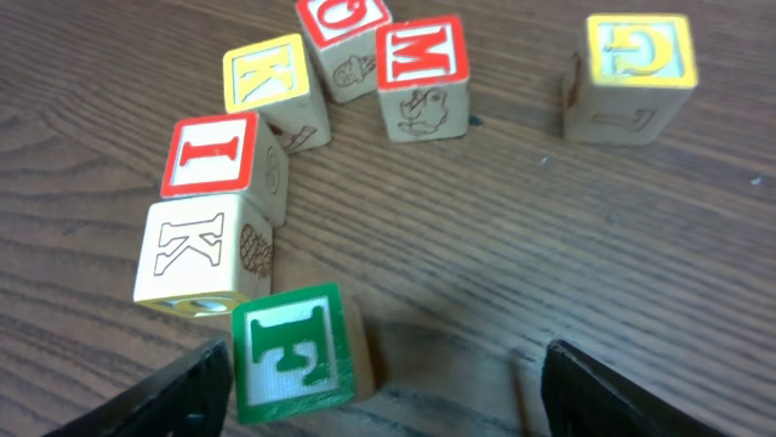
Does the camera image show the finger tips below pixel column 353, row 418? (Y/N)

N.

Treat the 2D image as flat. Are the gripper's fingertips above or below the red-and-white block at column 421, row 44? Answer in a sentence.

The gripper's fingertips appear below the red-and-white block at column 421, row 44 in the 2D image.

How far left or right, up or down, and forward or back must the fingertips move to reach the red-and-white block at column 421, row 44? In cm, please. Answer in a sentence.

My fingers reach the red-and-white block at column 421, row 44 once I move 1.2 centimetres right, 6.9 centimetres up and 7.3 centimetres forward.

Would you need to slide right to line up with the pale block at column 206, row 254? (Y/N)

N.

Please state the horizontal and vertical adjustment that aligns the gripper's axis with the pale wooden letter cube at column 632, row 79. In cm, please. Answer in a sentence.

To face the pale wooden letter cube at column 632, row 79 head-on, the hand should translate 7.5 centimetres right and 6.0 centimetres up.

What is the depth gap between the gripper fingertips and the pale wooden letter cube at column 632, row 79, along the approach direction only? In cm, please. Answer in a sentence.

For the fingertips to be even with the pale wooden letter cube at column 632, row 79, the arm must advance 5.3 centimetres.

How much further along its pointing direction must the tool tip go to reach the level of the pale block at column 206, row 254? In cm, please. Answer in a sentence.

The forward offset of the pale block at column 206, row 254 from the gripper's fingertips along the gripper's pointing direction is 2.5 centimetres.

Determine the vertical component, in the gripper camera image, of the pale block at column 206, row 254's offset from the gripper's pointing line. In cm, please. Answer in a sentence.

According to the wrist camera, the pale block at column 206, row 254 sits relative to the claw's center line at 1.5 centimetres up.

